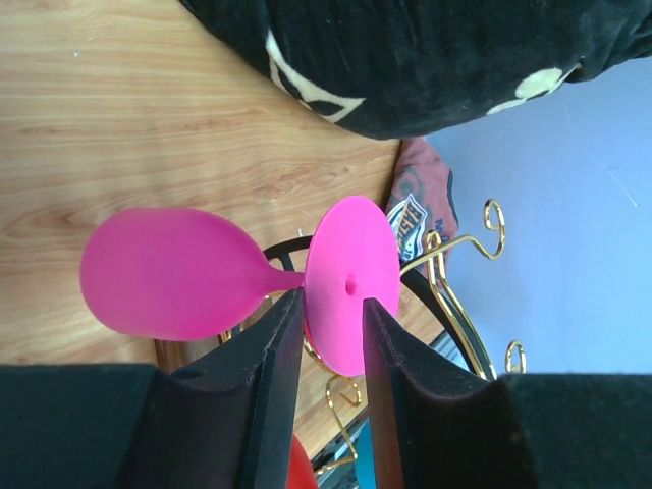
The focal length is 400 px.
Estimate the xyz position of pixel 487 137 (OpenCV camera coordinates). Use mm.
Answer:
(291, -209, 743)

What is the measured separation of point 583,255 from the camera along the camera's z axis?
708mm

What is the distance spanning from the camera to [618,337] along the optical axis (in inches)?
28.16

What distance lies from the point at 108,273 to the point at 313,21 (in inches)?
10.97

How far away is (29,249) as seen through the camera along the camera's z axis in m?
0.29

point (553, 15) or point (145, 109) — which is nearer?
point (553, 15)

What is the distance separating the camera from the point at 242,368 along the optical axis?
7.5 centimetres

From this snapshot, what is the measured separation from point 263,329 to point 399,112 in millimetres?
370

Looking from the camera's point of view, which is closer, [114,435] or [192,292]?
[114,435]

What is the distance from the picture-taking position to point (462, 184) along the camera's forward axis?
800 mm

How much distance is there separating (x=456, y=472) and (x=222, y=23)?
0.43 meters

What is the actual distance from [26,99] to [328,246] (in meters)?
0.28

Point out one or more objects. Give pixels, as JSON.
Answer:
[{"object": "pink wine glass", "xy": [168, 270]}]

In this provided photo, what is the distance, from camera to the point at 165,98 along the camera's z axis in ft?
1.22

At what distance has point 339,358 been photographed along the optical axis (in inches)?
6.26

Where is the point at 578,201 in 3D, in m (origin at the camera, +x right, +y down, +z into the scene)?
(0.429, -0.082, 0.688)

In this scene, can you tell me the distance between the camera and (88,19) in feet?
1.05

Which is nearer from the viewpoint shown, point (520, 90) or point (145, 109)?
point (145, 109)
